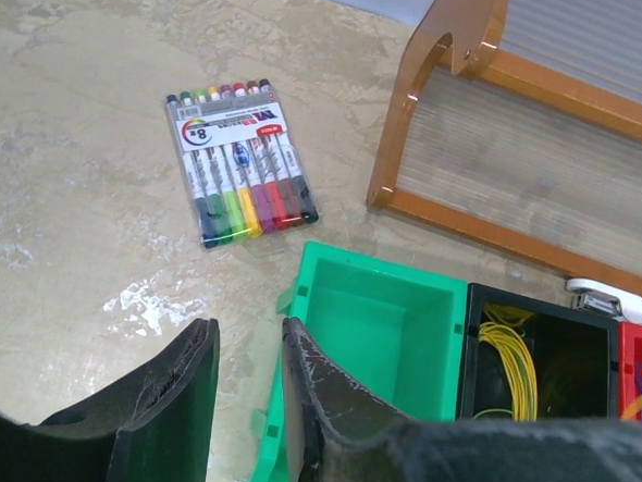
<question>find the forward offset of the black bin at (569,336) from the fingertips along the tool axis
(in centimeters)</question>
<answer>11.3 centimeters</answer>
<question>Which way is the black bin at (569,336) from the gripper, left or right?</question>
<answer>Right</answer>
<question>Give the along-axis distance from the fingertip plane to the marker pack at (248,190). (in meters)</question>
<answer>0.220 meters</answer>
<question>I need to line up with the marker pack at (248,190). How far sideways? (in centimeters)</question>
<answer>Left: 1.3 centimeters</answer>
